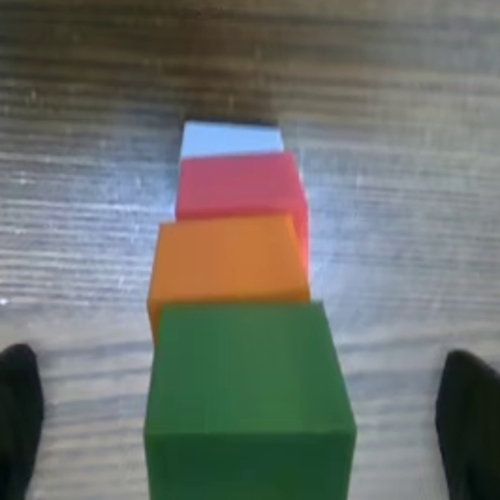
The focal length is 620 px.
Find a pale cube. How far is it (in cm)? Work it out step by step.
Location: (230, 140)
Edge pixels: (183, 139), (282, 139)
Span in the image = 282 - 183 = 99 px
Physical span ≈ 2.6 cm
Depth = focal length × physical span / span in the image = 620 × 2.6 / 99 = 16.3 cm
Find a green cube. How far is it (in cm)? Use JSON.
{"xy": [249, 399], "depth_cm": 7.9}
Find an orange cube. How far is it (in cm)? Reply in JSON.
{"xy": [230, 260], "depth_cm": 10.5}
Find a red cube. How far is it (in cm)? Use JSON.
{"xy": [239, 185], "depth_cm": 12.9}
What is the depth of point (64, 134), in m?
0.17
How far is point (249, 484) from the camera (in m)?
0.08
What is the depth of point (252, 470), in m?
0.08
